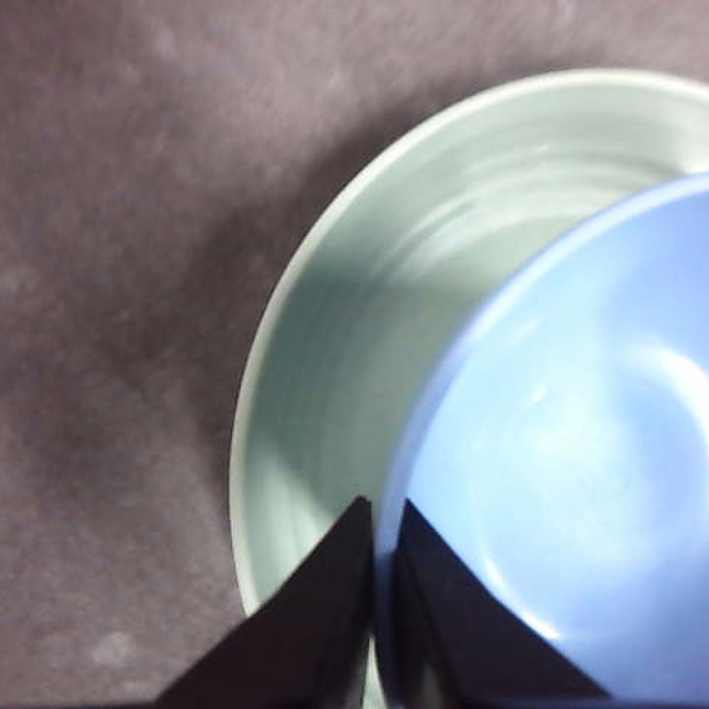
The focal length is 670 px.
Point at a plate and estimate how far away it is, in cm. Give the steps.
Position in the image: (343, 312)
Edge pixels: (231, 447), (705, 87)
Size in pixels = sqrt((705 - 231)^2 + (447 - 87)^2) = 595 px
Physical size: about 14.8 cm
Depth = focal length * physical size / size in pixels = 670 * 14.8 / 595 = 16.7 cm
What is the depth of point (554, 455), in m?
0.166
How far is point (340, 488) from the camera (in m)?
0.166
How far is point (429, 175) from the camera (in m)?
0.163
